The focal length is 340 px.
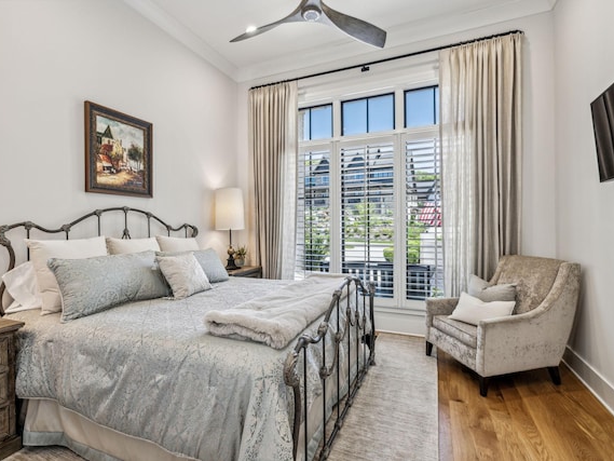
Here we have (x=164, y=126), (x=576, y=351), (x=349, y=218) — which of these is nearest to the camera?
(x=576, y=351)

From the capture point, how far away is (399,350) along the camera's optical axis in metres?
3.43

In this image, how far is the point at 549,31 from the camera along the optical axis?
10.9 feet

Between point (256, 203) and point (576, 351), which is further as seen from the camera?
point (256, 203)

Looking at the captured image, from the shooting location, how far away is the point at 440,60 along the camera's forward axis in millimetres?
3637

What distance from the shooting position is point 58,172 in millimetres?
2495

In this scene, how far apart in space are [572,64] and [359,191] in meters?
2.21

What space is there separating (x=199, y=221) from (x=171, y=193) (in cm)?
53

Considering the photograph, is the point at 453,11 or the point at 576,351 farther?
the point at 453,11

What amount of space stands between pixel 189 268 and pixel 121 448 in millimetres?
1232

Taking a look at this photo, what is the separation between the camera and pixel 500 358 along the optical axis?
2.50 m

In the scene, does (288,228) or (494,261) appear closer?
(494,261)

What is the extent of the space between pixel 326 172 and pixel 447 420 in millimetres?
2983

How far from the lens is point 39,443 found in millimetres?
1855

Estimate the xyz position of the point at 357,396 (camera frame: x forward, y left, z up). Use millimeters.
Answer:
(2468, -367, -1208)

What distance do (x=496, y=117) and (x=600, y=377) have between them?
2372 mm

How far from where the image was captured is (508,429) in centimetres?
211

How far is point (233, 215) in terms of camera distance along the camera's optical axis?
13.2 ft

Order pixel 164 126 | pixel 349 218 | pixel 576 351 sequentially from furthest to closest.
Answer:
pixel 349 218 → pixel 164 126 → pixel 576 351

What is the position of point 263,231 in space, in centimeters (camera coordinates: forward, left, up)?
(444, 57, -1)

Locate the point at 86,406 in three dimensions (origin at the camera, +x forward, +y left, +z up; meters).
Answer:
(1.63, 1.08, -0.87)

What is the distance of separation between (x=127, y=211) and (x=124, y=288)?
3.69ft

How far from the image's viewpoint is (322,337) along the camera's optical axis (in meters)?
1.69
